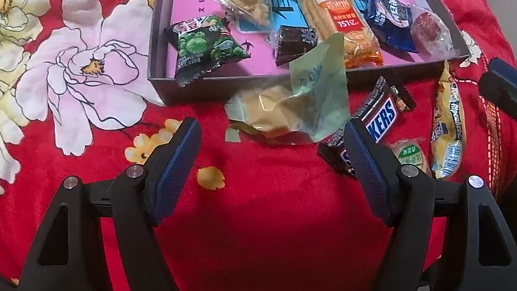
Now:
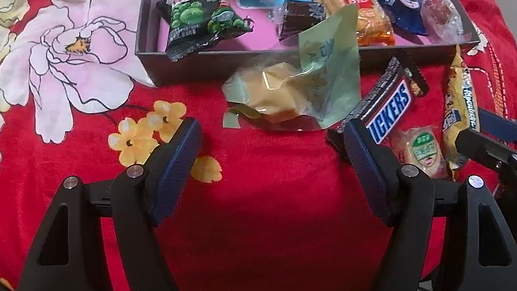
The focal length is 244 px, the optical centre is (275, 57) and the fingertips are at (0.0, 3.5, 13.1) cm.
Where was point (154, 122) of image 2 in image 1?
[165, 138]
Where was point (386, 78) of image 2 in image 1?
[373, 95]
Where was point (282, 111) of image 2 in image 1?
[276, 128]
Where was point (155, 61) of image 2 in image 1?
[164, 85]
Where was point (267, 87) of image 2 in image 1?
[263, 108]
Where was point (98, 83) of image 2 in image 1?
[114, 103]
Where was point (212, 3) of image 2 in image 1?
[214, 33]
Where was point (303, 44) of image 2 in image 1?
[293, 71]
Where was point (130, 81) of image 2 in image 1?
[143, 101]
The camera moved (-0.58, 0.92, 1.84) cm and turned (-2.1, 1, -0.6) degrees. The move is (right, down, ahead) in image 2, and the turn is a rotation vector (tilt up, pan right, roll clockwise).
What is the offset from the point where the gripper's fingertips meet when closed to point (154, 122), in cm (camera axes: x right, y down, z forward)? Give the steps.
Same point in image 1: (165, 138)
Lens distortion: too large to triangulate
Depth by eye ≈ 11.5 cm
Right of the camera ≈ -6.4 cm
Down from the camera ≈ 3.5 cm
Offset = (right, down, depth) - fingertips = (-6.4, 3.5, 11.5) - (0.0, 3.5, 13.1) = (-6.4, 0.0, -1.6) cm
Between the fingers? no
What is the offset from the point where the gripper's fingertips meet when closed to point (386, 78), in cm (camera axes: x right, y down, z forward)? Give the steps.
Same point in image 1: (373, 95)
Lens distortion: too large to triangulate
Depth by eye ≈ 15.4 cm
Right of the camera ≈ 7.6 cm
Down from the camera ≈ 1.4 cm
Offset = (right, down, depth) - fingertips = (7.6, 1.4, 15.4) - (0.0, 3.5, 13.1) = (7.6, -2.1, 2.3) cm
Between the fingers? no
